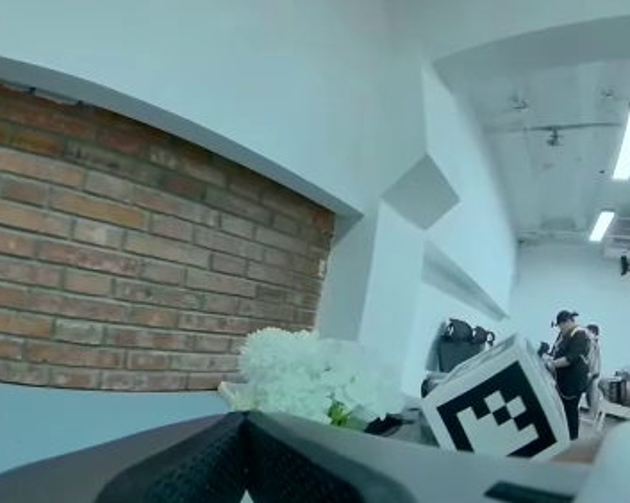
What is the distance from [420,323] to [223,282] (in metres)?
1.499

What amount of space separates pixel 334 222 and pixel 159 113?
0.747m

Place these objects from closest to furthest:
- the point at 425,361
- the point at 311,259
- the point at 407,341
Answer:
1. the point at 311,259
2. the point at 407,341
3. the point at 425,361

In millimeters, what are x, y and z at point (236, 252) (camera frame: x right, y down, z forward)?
(-226, 0, 765)

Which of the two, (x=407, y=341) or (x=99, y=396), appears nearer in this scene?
(x=99, y=396)

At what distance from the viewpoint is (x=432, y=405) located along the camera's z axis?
0.452ft

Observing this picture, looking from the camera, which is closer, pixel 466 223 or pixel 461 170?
pixel 461 170

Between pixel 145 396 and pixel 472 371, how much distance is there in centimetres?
69.5

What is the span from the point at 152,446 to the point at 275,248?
0.825m

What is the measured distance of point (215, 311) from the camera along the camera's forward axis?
28.01 inches

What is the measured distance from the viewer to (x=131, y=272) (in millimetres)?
541

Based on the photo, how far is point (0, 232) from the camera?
0.320 meters

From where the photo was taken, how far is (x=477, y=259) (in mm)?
2249

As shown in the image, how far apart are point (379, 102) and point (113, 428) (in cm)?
134.2

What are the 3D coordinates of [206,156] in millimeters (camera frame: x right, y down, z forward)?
(-289, -273, 691)

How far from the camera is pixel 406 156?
36.89 inches

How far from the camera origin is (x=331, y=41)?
0.898 meters

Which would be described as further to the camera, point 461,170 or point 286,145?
point 461,170

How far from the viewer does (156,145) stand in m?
0.586

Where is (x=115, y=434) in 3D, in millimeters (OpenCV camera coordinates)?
(-356, 347, 343)

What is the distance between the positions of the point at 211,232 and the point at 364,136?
68.0 centimetres

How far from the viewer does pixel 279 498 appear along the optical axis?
7.0cm

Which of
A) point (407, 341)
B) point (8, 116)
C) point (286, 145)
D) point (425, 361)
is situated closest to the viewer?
point (8, 116)
